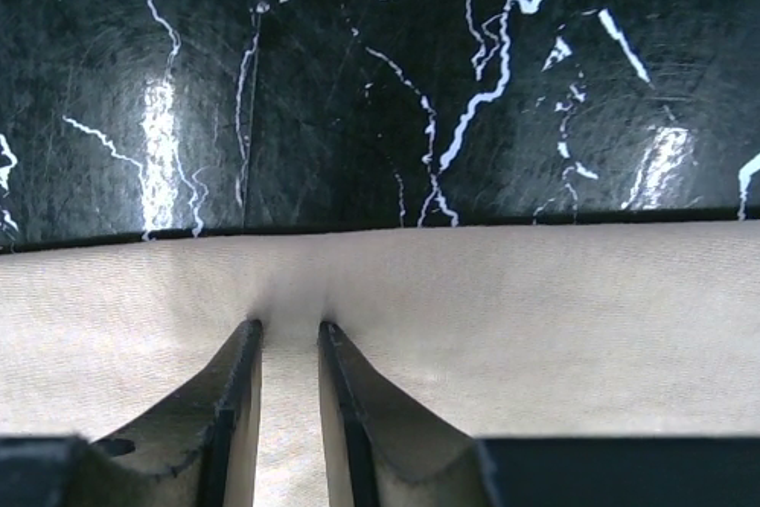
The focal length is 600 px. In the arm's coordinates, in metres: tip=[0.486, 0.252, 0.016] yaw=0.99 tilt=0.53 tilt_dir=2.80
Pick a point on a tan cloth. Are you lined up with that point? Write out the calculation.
Tan cloth: pixel (518, 329)
Going straight down, the gripper lands at: (290, 330)
Gap right in the picture ≈ 0.056 m
Gap up in the picture ≈ 0.004 m
Picture right, in the arm's axes = (cos(yaw), sin(yaw)) = (cos(0.99), sin(0.99)) = (0.549, 0.836)
Picture up, in the arm's axes = (-sin(yaw), cos(yaw)) = (-0.836, 0.549)
Move = gap right × picture right + gap up × picture up = 0.056 × (0.549, 0.836) + 0.004 × (-0.836, 0.549) = (0.027, 0.049) m
Goal = tip + move = (0.486, 0.252) + (0.027, 0.049) = (0.513, 0.301) m
Distance to move = √(0.027² + 0.049²) = 0.056 m
Lined up (within 0.02 m)? 0.056 ≥ 0.02, so no
